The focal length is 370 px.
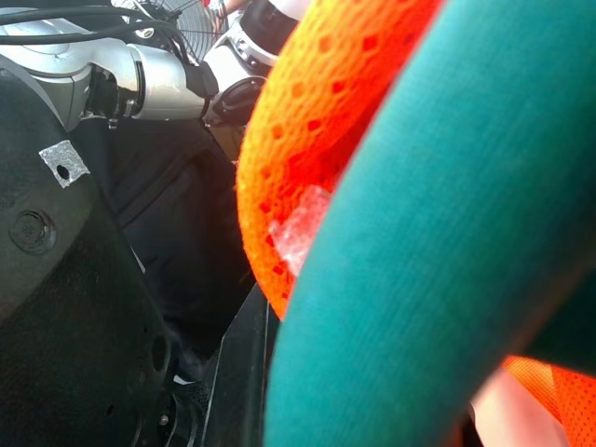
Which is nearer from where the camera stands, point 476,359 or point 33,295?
point 476,359

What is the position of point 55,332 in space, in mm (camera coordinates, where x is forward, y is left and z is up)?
(187, 122, -57)

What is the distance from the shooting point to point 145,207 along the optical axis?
0.505m

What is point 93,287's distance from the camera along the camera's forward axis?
0.215 meters

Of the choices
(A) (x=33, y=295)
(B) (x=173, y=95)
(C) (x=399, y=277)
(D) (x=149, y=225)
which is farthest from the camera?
(D) (x=149, y=225)

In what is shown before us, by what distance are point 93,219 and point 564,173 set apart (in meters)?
0.233

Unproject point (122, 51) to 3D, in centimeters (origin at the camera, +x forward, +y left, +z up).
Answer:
(28.7, 13.4, 13.5)

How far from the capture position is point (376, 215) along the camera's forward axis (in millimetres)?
53

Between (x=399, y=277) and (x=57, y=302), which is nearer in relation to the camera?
(x=399, y=277)

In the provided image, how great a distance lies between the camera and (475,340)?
1.96 inches

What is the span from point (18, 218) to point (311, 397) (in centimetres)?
18.1

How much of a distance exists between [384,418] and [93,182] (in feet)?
0.761

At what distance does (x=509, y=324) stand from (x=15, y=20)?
29.1 cm

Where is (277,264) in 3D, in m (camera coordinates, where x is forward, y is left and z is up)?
(0.070, 0.003, -0.008)

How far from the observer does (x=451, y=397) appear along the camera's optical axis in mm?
52

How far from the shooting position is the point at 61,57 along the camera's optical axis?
9.52 inches

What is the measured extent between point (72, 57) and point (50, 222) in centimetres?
13.0

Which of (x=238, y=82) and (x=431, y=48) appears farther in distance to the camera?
(x=238, y=82)

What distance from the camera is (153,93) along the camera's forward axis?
1.018 feet

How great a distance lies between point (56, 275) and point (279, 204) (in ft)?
0.566

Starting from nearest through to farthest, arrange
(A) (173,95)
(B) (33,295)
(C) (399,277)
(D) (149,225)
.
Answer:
(C) (399,277) → (B) (33,295) → (A) (173,95) → (D) (149,225)

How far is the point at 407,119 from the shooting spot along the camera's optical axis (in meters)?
0.051

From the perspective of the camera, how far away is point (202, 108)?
357mm
